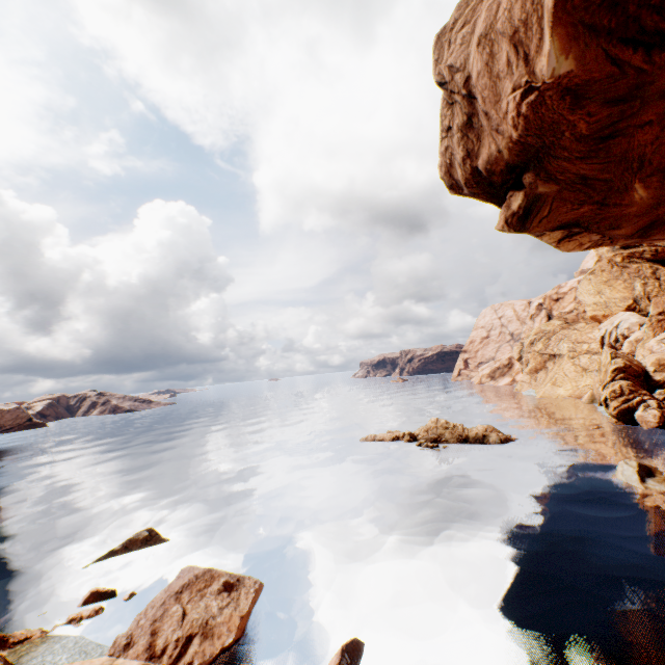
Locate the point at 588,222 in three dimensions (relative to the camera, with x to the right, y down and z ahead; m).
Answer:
(15.43, -6.60, 20.03)

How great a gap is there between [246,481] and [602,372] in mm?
43517

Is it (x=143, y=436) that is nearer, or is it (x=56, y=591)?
(x=56, y=591)

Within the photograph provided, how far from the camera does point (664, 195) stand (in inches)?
682

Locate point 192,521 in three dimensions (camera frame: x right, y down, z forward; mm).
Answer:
(-9930, 13400, 23625)

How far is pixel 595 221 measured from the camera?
19594 mm

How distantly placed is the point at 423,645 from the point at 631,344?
52.3 m

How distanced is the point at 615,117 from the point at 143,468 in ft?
166

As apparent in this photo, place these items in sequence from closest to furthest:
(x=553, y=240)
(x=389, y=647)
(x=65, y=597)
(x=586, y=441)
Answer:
(x=389, y=647) < (x=65, y=597) < (x=553, y=240) < (x=586, y=441)

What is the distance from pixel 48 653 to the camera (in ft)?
41.1

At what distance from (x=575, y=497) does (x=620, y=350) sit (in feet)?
149

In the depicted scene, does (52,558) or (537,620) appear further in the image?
(52,558)

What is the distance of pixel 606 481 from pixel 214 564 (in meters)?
25.9

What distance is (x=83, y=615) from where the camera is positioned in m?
14.6

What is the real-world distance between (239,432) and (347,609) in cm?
4839

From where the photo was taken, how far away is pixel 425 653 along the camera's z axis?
11.2 m

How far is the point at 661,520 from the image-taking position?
17.7m

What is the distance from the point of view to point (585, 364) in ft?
202

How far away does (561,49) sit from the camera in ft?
43.3

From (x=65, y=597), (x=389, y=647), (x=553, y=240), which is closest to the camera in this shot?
(x=389, y=647)

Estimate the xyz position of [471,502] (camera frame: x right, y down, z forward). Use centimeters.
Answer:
(922, 1130, 2211)

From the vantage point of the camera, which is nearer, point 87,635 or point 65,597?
point 87,635

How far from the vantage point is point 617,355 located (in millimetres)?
39500
